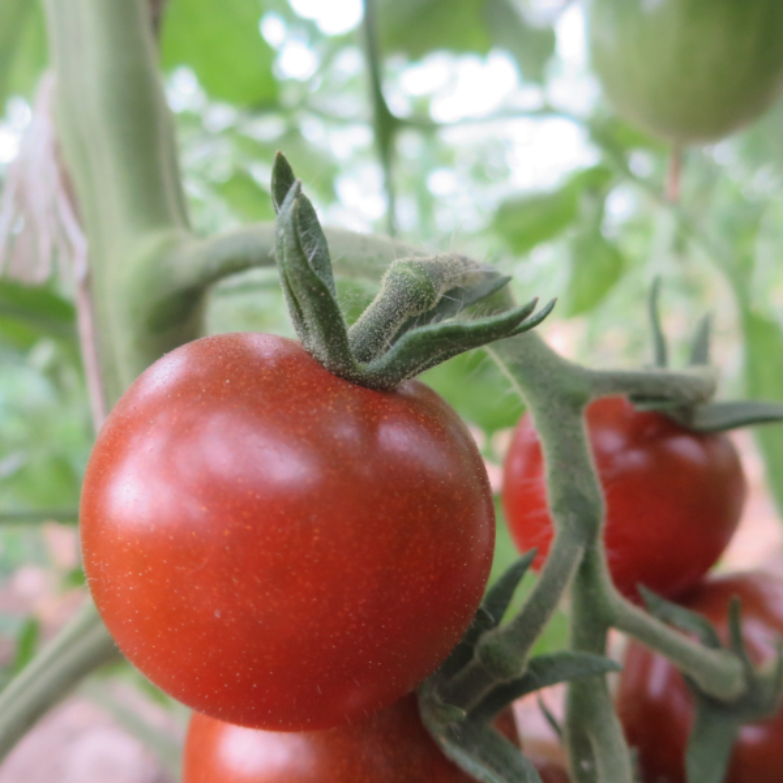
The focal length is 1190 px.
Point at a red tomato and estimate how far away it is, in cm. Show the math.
Location: (285, 534)
Edges: (89, 463), (476, 604)
Apparent span = √((476 − 89)² + (604 − 463)²) = 412 px
Actual span ≈ 3.5 cm
Depth = focal length × actual span ÷ apparent span = 1190 × 3.5 ÷ 412 = 10.1 cm
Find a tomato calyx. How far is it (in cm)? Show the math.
Location: (397, 307)
Edges: (277, 257), (520, 333)
Apparent span = √((520 − 277)² + (333 − 257)²) = 255 px
Actual span ≈ 2.2 cm
Depth = focal length × actual span ÷ apparent span = 1190 × 2.2 ÷ 255 = 10.3 cm
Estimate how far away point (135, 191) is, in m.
0.149
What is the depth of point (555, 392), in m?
0.122
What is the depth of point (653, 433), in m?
0.151
